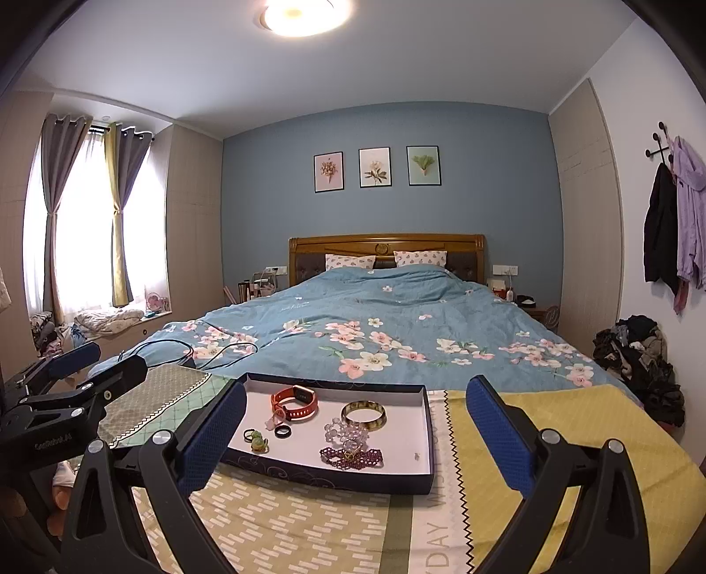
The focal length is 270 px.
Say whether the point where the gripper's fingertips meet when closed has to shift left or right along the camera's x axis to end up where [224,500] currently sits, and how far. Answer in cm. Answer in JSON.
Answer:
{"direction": "left", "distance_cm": 13.2}

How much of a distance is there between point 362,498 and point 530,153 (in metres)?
2.878

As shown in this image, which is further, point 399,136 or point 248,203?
point 248,203

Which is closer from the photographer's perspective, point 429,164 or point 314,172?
point 429,164

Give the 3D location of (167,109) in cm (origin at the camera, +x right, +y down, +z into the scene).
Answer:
(-172.3, -180.3, 153.5)

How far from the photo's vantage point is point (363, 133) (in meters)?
2.237

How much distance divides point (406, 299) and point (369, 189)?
1.266 meters

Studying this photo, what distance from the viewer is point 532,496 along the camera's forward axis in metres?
0.043

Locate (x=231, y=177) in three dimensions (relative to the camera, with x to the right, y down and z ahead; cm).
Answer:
(-141.2, -147.6, 264.9)

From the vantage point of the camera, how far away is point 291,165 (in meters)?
2.463

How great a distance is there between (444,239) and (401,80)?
1.490 m

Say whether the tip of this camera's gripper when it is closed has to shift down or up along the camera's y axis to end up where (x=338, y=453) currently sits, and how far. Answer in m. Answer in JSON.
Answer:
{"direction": "down", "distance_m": 0.135}

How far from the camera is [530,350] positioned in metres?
0.747

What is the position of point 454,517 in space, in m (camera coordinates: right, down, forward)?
(0.091, 0.193, 0.179)

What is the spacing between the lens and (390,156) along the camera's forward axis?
2231 mm

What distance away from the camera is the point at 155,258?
2.090 m

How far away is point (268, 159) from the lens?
8.213 ft

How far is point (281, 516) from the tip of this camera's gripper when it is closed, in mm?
184

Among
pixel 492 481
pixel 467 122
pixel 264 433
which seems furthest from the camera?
pixel 467 122

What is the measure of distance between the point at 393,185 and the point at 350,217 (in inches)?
19.75

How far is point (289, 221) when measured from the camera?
2584mm

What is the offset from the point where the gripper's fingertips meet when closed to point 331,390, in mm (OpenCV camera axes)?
(-37, 96, 280)

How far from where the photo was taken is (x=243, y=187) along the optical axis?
103.75 inches

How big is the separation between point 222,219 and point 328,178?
1.350 metres

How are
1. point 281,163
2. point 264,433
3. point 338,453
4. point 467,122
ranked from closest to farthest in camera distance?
point 338,453
point 264,433
point 467,122
point 281,163

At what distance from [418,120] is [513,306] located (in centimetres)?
195.1

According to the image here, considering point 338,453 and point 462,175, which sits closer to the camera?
point 338,453
